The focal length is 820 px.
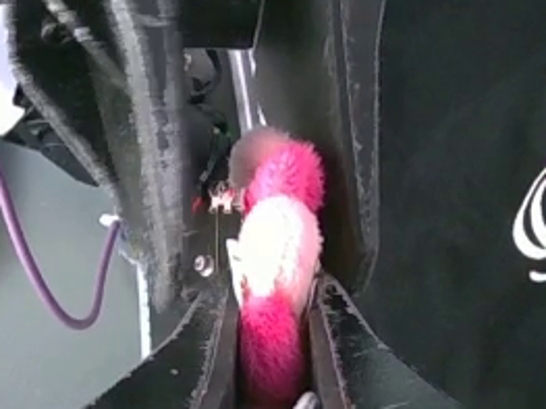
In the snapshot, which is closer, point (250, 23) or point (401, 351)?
point (250, 23)

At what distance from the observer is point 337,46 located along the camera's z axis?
5.52 inches

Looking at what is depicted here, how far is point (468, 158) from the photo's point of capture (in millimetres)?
385

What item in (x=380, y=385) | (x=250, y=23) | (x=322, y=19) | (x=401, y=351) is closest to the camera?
(x=380, y=385)

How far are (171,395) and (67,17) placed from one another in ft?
0.334

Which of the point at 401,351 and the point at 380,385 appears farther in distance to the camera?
the point at 401,351

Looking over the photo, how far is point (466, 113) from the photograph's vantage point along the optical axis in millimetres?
396

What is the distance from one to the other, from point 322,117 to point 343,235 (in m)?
0.021

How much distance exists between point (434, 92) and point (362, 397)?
350 mm

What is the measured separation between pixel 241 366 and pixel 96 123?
7.2cm

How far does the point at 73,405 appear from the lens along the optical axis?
596 millimetres

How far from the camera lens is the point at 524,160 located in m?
0.365

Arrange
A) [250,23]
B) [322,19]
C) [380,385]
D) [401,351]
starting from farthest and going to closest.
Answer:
1. [401,351]
2. [250,23]
3. [322,19]
4. [380,385]

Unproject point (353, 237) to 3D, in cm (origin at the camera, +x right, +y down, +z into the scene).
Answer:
(1.4, 0.6, 14.0)

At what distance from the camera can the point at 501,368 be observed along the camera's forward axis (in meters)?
0.345

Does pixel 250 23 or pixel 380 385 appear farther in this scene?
pixel 250 23

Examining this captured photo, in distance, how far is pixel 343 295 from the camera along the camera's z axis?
126 mm

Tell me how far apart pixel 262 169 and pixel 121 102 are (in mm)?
37

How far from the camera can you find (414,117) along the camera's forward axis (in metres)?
0.423

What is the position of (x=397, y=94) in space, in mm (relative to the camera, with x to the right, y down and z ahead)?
(68, -60, 439)

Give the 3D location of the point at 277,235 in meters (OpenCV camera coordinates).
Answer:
(0.001, 0.005, 0.121)

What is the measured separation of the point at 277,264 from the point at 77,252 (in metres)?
0.564

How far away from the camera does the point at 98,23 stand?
0.538 feet
